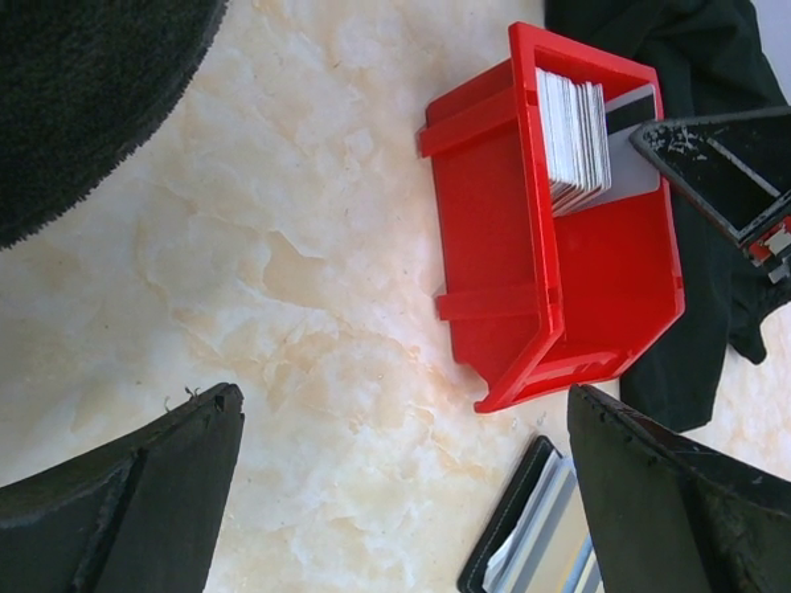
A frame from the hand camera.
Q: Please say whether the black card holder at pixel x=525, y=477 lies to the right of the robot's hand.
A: Yes.
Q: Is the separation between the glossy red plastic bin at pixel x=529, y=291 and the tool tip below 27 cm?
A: Yes.
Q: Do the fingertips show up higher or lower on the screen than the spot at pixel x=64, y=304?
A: Lower.
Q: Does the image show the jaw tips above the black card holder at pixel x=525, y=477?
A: Yes.
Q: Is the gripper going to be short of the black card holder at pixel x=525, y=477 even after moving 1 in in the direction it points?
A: Yes.
